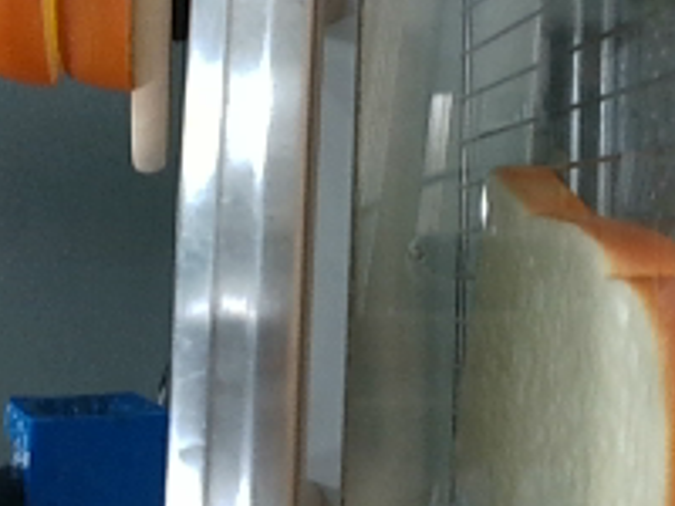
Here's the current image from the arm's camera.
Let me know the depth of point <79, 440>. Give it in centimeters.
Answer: Looks like 27.7 cm.
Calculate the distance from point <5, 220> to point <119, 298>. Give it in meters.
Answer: It's about 0.074 m.
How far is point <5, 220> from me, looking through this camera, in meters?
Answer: Estimated at 0.570 m.
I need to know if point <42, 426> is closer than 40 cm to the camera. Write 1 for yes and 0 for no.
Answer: 1
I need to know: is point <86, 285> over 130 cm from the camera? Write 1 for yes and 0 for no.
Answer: 0
